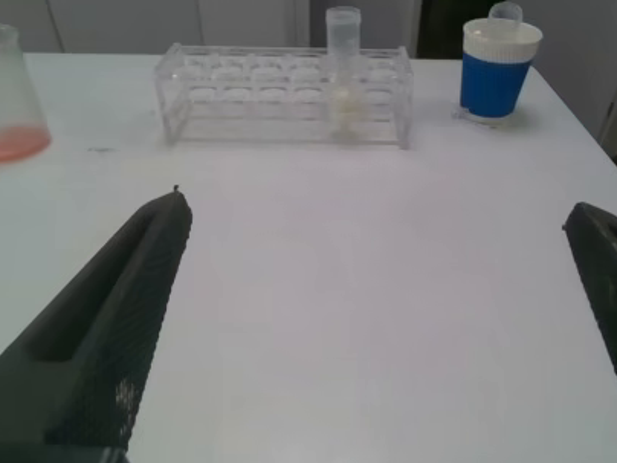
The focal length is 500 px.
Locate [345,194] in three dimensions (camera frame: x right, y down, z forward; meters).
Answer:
(0.033, -0.031, 0.424)

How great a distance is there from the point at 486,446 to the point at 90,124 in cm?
48.3

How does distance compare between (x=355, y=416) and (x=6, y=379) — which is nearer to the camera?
(x=6, y=379)

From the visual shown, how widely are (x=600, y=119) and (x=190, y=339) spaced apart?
165.8 cm

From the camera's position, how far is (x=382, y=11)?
1203 mm

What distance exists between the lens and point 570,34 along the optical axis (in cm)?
142.6

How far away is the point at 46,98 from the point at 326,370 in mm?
490

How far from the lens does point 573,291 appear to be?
331 millimetres

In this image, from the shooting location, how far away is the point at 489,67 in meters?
0.484

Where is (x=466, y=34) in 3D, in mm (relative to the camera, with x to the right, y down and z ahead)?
(158, -196, 486)

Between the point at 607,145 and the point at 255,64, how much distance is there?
1529 mm

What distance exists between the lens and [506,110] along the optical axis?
0.516 meters

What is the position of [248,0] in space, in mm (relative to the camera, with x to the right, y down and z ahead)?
(-142, -553, 1201)

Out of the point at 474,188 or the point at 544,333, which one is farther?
the point at 474,188

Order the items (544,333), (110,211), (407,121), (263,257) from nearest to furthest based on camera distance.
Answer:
(544,333)
(263,257)
(110,211)
(407,121)

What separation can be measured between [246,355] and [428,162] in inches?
10.26

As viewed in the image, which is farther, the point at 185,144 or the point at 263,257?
the point at 185,144

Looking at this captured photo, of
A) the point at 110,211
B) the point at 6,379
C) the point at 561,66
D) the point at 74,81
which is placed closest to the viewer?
the point at 6,379

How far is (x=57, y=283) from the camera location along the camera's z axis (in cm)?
35.2

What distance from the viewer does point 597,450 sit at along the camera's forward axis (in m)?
0.247

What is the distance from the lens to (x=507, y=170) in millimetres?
450

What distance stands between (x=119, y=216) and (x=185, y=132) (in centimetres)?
13.6

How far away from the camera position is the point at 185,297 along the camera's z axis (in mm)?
338
